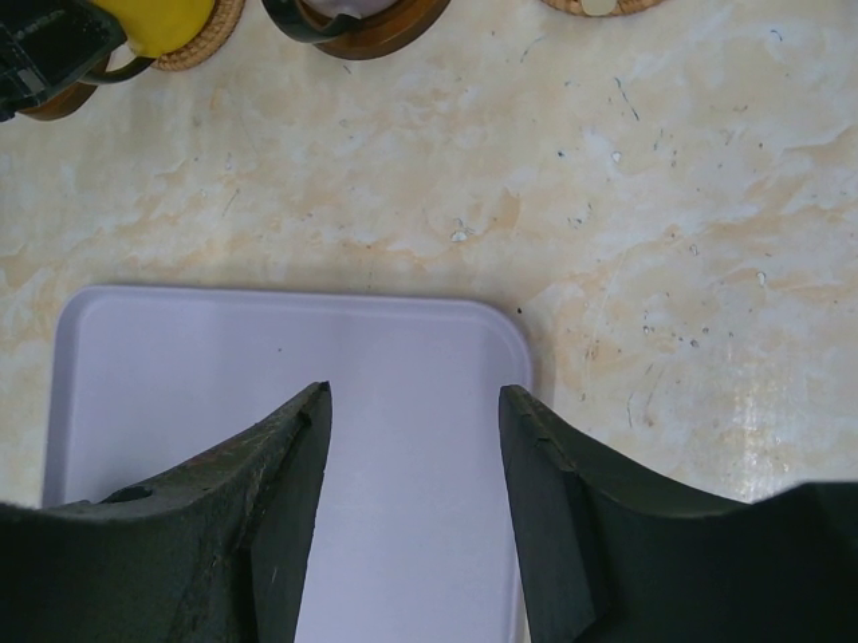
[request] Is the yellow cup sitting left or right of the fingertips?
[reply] left
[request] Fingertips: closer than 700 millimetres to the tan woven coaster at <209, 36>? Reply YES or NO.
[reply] YES
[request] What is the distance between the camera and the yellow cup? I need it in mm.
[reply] 288 millimetres
